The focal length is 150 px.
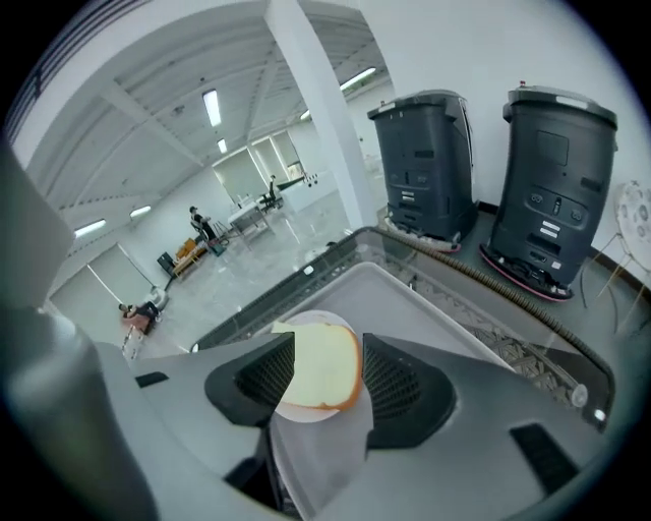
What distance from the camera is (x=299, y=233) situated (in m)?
2.91

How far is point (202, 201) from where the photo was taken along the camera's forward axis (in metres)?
4.37

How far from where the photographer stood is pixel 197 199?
425.7cm

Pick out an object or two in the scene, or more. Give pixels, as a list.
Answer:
- small round white plate [304, 414]
- bread [322, 357]

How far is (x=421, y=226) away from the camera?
3.295ft

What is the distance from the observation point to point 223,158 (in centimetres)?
427.9

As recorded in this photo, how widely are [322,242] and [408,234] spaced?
143.0 centimetres

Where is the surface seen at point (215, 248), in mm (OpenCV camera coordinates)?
(-3170, -336, 3844)

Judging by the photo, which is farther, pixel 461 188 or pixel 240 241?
pixel 240 241

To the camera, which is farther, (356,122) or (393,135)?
(356,122)

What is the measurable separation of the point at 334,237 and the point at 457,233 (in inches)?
66.40

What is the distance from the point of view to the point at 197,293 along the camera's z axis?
104.87 inches

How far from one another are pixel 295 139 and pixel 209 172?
11.279 feet

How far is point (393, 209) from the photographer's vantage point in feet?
3.84

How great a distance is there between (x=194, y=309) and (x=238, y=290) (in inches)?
44.44

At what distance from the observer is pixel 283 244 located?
282.0 cm

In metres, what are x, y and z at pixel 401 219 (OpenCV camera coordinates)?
(0.598, -0.329, 1.138)

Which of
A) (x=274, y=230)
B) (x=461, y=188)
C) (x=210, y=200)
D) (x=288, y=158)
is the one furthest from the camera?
(x=288, y=158)
